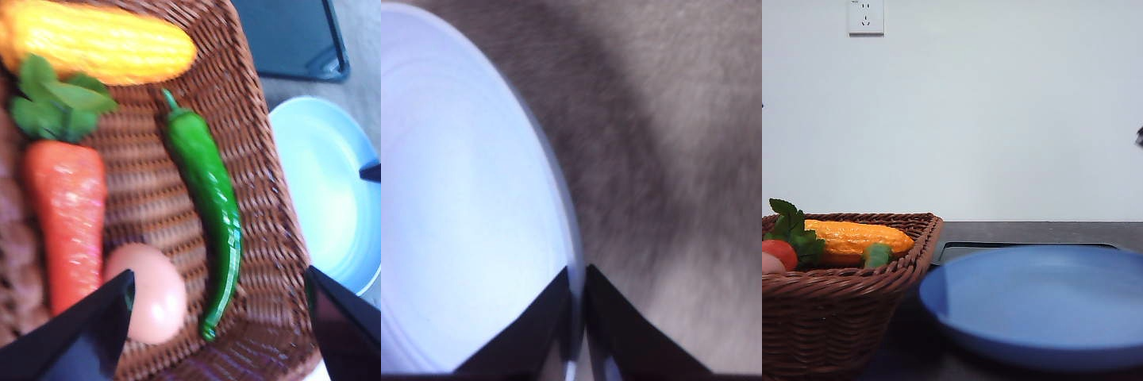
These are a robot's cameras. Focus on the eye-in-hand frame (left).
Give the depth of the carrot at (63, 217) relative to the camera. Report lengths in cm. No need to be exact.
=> 20 cm
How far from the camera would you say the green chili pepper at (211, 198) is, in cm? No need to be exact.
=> 26 cm
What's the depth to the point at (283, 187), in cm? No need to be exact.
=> 26 cm
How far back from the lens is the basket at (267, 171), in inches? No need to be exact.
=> 11 in
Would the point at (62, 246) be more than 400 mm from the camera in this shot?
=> no
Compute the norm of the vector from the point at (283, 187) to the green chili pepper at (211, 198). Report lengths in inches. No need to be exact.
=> 2 in
